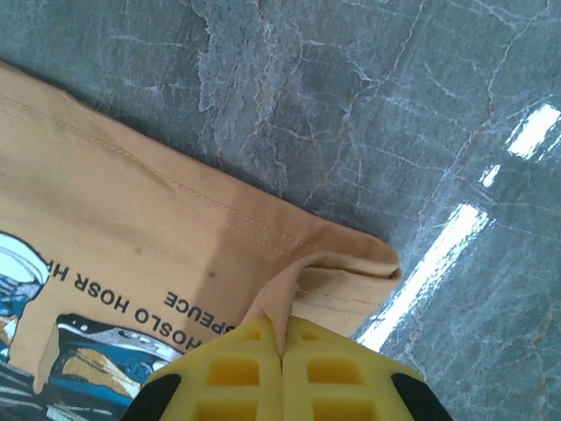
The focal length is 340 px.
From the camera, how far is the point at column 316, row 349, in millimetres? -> It's roughly 73 millimetres from the lens.
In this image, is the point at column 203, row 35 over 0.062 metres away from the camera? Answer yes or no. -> yes
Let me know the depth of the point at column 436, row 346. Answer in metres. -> The depth is 0.144 metres.
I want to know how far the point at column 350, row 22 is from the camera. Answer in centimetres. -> Around 10.8 centimetres.
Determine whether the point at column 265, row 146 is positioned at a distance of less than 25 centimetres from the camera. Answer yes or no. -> yes
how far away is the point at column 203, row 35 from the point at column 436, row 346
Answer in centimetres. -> ~15.1 centimetres
